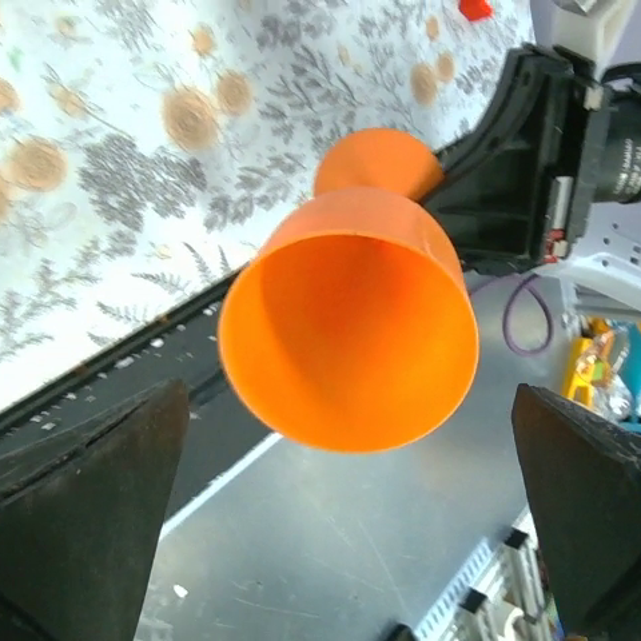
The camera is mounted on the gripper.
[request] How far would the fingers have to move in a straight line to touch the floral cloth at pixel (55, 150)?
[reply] roughly 28.2 centimetres
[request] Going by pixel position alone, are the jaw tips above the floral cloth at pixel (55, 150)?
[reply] no
